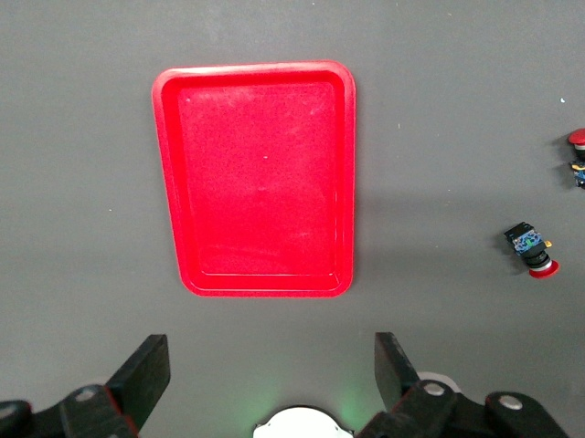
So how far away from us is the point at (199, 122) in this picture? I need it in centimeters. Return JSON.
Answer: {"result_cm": 49.6}
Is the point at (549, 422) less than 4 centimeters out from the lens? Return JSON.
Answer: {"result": false}
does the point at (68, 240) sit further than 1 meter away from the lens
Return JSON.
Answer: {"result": false}
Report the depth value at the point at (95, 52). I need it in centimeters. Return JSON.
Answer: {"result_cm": 47.6}
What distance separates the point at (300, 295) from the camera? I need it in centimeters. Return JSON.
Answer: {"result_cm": 54.4}
